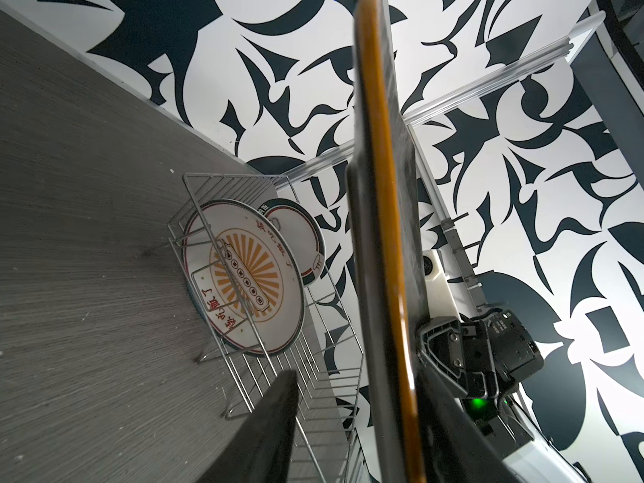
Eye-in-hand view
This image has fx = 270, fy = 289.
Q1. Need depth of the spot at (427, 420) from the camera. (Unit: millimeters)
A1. 75 mm

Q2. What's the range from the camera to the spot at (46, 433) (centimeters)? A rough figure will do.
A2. 24 cm

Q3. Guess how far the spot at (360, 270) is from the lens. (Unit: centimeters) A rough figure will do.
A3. 6 cm

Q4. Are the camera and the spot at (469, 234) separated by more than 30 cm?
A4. yes

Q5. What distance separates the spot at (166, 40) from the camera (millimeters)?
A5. 428 mm

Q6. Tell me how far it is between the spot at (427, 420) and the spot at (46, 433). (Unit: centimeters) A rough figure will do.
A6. 31 cm

